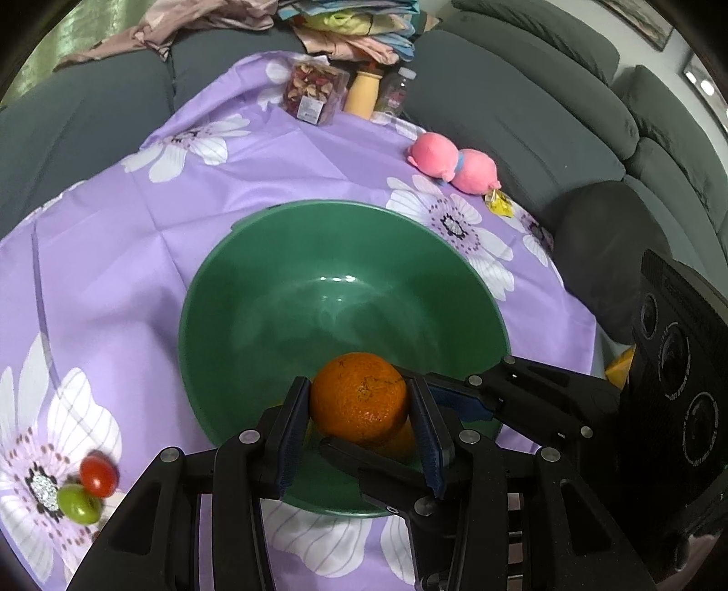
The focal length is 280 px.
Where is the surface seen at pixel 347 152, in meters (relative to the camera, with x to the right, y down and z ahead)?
(-0.025, -0.260, 0.407)

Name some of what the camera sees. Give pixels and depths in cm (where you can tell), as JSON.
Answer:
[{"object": "purple flowered cloth", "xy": [136, 237], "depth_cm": 20.8}, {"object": "pink plush toy", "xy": [452, 159], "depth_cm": 42.4}, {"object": "green bowl", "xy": [273, 255], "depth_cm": 20.2}, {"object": "clear jar", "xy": [396, 93]}, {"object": "red tomato", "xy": [98, 476]}, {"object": "green fruit", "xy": [77, 503]}]

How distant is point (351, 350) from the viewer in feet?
0.74

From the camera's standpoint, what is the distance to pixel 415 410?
0.10 m

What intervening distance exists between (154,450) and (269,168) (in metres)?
0.32

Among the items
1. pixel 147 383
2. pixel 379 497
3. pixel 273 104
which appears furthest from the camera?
pixel 273 104

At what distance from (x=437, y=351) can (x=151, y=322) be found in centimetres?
23.2

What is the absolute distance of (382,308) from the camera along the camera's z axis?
0.824 feet

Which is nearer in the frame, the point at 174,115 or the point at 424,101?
the point at 174,115

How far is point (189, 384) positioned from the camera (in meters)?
0.11

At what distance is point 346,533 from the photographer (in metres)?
0.12

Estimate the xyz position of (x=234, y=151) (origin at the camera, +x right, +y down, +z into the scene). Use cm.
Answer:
(-17.5, -21.8, 30.7)

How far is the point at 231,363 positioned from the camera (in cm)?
17.8

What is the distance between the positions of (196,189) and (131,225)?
0.282 ft

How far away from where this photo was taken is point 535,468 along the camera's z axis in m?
0.06

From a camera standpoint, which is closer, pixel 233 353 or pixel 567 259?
pixel 233 353

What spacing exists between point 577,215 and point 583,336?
0.802 feet

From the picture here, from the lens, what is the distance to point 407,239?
219 millimetres
